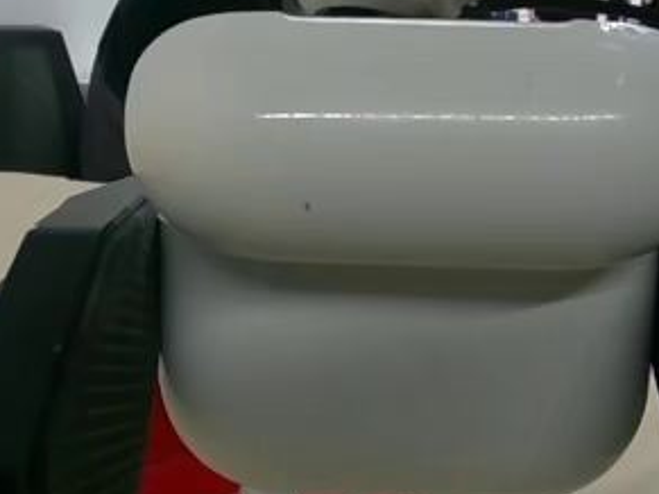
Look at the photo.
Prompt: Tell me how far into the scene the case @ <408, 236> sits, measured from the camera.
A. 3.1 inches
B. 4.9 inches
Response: A

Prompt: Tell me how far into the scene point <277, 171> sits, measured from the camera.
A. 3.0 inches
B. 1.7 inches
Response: A

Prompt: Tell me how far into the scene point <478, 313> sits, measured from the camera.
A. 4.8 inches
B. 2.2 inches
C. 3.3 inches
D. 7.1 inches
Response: C

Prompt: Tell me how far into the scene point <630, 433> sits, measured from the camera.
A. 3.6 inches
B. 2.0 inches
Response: A

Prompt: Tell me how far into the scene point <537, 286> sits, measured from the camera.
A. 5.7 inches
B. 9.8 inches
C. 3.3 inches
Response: C

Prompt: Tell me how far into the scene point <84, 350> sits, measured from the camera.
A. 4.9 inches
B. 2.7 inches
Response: B

